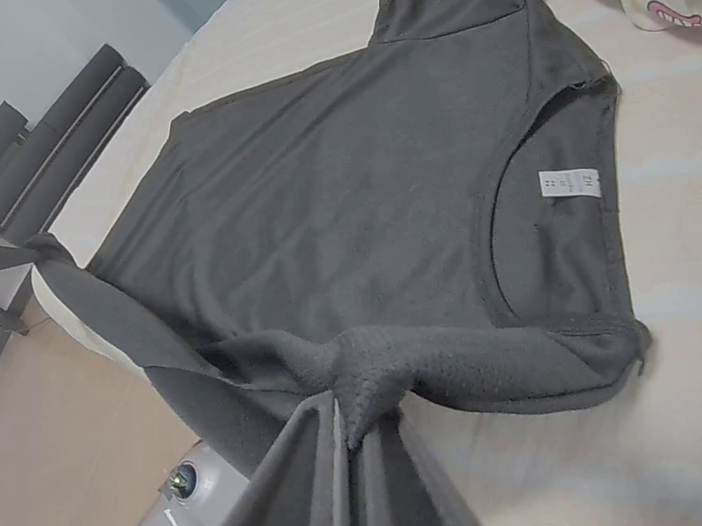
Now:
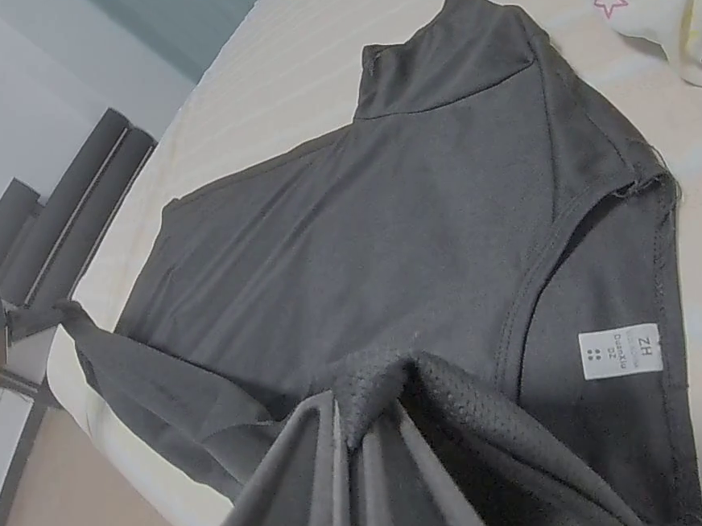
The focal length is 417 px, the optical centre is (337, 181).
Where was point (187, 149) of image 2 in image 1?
[196, 75]
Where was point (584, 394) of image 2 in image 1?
[540, 218]
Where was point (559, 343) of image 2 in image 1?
[524, 189]
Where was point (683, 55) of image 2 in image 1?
[634, 4]
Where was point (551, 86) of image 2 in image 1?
[534, 20]
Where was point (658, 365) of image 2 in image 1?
[596, 193]
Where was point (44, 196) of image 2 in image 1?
[31, 123]
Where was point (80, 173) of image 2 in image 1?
[69, 105]
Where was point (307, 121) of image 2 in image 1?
[323, 47]
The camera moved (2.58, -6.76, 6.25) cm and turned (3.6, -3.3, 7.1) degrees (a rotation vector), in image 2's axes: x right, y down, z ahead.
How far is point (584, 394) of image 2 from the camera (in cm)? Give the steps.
Match in image 1: (540, 218)
Lens distortion: too large to triangulate
Estimated depth ~ 13.8 cm
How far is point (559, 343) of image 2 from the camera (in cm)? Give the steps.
Match in image 1: (524, 189)
Lens distortion: too large to triangulate
Estimated depth ~ 15.9 cm
